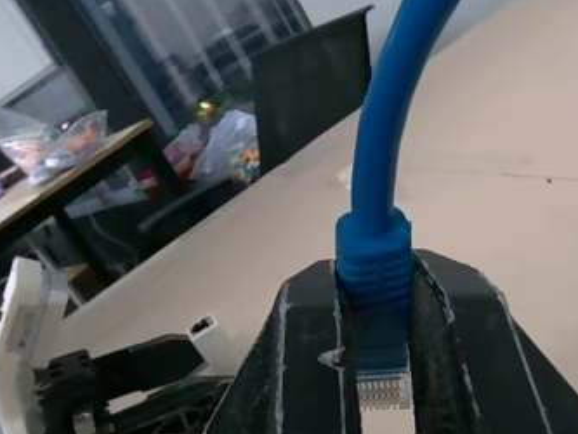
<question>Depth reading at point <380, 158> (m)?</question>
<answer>0.076 meters.</answer>
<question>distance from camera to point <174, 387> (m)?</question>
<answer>0.344 meters.</answer>
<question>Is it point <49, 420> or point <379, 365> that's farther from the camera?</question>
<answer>Point <49, 420>.</answer>
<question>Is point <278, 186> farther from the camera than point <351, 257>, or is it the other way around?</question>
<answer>Point <278, 186>.</answer>
